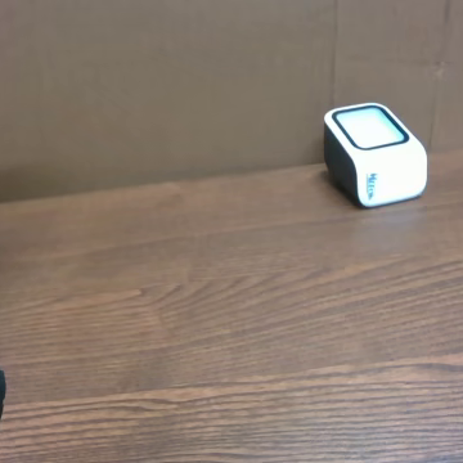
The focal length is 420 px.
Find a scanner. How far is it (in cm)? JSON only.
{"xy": [374, 153], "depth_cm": 47.4}
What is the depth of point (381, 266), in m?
0.397
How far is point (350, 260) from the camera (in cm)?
41.1
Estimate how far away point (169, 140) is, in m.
0.612
